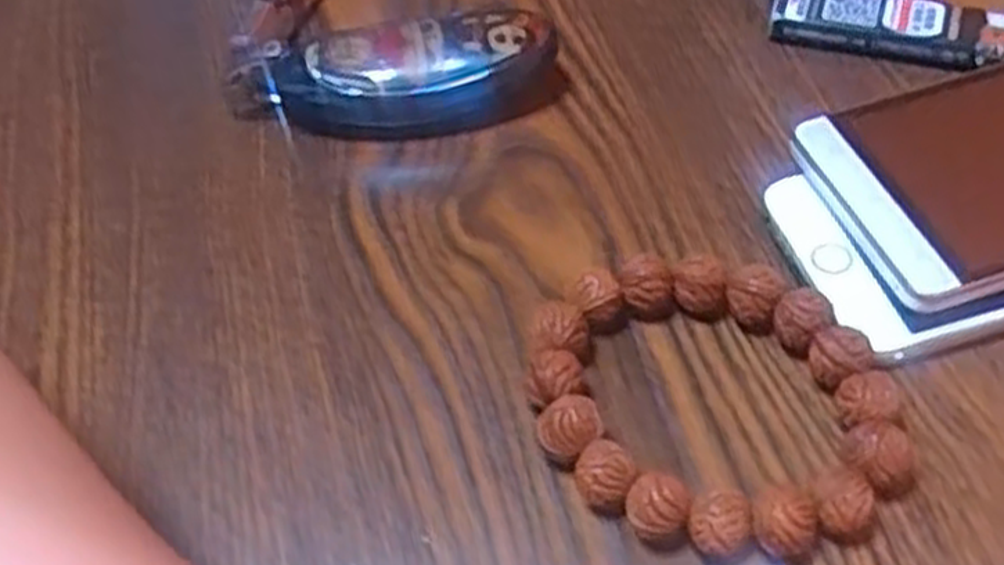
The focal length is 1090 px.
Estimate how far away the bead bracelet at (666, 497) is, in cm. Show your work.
Endpoints: (529, 403), (903, 403)
True size: about 9.0 cm
Size in the image = 903 - 529 = 374 px
Distance = focal length * true size / size in the image = 1090 * 9.0 / 374 = 26.2 cm
